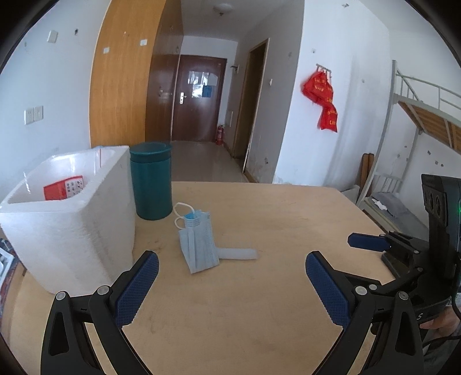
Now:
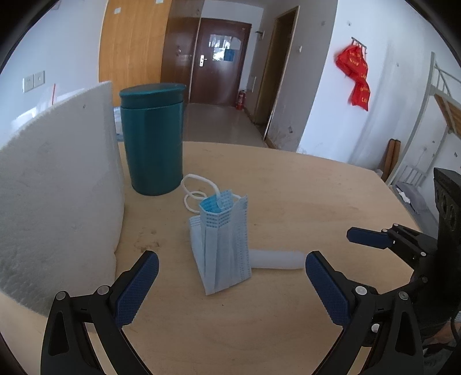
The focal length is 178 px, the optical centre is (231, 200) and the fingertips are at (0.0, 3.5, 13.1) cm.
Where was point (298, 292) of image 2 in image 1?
[253, 273]
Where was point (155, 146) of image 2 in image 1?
[154, 187]
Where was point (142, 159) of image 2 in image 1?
[146, 196]
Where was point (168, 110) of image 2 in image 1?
[162, 163]
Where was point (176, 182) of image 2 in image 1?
[169, 210]
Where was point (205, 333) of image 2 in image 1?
[190, 296]
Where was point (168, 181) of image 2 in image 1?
[163, 210]
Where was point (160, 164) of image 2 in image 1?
[158, 199]
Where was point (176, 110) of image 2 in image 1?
[167, 162]
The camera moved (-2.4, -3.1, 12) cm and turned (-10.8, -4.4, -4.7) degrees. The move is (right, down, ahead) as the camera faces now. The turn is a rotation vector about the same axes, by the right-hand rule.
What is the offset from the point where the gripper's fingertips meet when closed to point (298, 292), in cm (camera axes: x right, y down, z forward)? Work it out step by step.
Same point in image 1: (253, 273)
Lens distortion: too large to triangulate
Depth by eye ≈ 16.4 cm
Right of the camera ≈ 7.2 cm
Down from the camera ≈ 9.9 cm
Offset = (right, down, depth) − fingertips = (7.2, 9.9, 16.4) − (0.0, 3.5, 13.1) = (7.2, 6.4, 3.3) cm
If I closed now, would that point be between the fingertips? no
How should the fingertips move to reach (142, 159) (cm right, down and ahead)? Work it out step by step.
Same point in image 1: (146, 196)
Lens distortion: significant, but it mostly cancels in the depth
With the camera's turn undone = (146, 196) rotated by (10.8, 4.4, 4.7) degrees = (162, 156)
Disparity in x = 162 − 142 = 20 px
Pixels from centre = 162 − 231 = -69 px
Depth = (focal length × move right − pixels from centre × move ahead) ÷ disparity = (178 × (-2.4) − (-69) × 12) ÷ 20 = (-427.2 − (-828)) ÷ 20 = 400.8 ÷ 20 = 20.0 cm
Right of the camera ≈ -11.2 cm
Down from the camera ≈ -5.2 cm
Offset = (right, down, depth) − fingertips = (-11.2, -5.2, 20.0) − (0.0, 3.5, 13.1) = (-11.2, -8.7, 6.9) cm
If I closed now, would that point be between the fingertips? no
